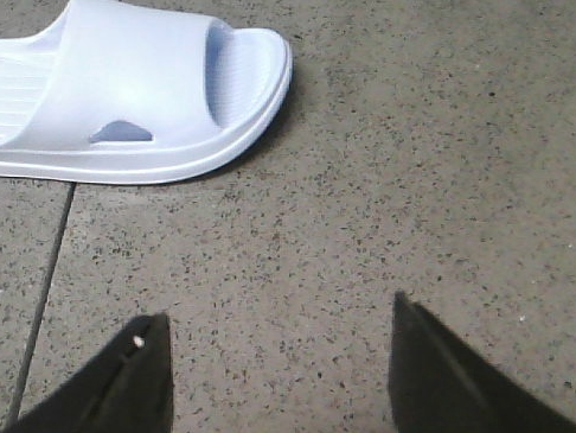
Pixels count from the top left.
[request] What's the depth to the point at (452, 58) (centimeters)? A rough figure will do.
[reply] around 37 cm
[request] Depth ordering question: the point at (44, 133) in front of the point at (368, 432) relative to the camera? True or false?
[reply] false
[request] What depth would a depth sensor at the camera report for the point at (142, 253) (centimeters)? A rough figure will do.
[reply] around 29 cm
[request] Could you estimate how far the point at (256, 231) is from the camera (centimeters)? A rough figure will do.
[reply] around 30 cm
